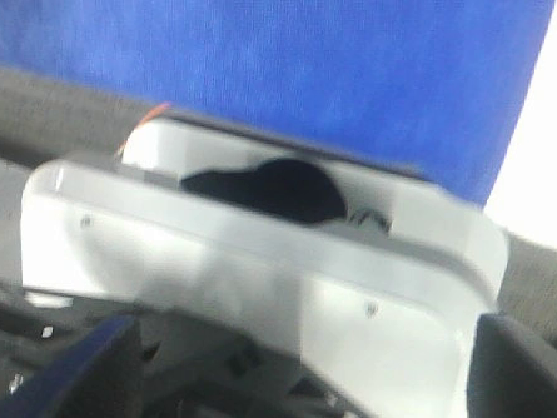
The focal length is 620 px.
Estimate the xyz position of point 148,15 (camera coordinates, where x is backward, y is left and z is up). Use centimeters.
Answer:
(-31.3, 6.4, 9.6)

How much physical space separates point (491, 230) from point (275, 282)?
0.236 m

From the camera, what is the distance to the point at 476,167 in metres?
0.278

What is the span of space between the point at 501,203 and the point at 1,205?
1.194 m

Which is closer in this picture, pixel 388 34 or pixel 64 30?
pixel 388 34

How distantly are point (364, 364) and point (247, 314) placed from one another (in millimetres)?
117

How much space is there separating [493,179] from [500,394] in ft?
0.610

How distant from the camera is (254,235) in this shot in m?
0.575

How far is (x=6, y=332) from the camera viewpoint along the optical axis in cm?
47.9

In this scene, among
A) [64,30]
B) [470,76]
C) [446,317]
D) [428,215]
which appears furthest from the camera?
[428,215]

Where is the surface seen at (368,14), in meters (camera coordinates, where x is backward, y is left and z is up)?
(-0.271, -0.039, 0.085)

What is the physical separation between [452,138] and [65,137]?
130.9cm

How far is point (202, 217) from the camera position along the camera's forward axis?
1.942 ft

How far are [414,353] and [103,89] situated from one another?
33.8 centimetres

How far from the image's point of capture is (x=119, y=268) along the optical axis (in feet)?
2.053

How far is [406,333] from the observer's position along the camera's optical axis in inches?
20.71

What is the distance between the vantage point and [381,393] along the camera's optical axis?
21.91 inches

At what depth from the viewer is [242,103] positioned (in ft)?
1.016

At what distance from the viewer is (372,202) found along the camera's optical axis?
65.5 cm

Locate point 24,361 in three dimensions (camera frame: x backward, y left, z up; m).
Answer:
(-0.394, 0.155, -0.093)

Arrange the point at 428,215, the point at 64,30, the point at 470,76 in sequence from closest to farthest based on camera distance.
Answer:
1. the point at 470,76
2. the point at 64,30
3. the point at 428,215

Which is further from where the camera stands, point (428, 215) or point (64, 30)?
point (428, 215)

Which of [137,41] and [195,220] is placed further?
[195,220]
